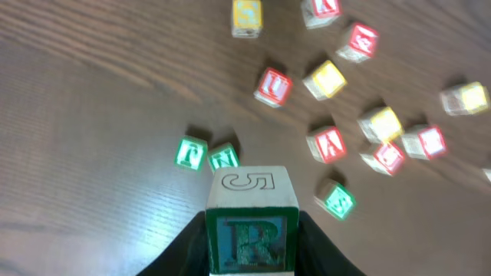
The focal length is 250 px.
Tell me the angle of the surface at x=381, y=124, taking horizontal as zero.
4°
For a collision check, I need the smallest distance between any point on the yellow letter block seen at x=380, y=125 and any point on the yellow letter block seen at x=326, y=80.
2.0 in
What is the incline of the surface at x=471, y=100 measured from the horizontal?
4°
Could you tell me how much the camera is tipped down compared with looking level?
82°
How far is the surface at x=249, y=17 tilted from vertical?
87°
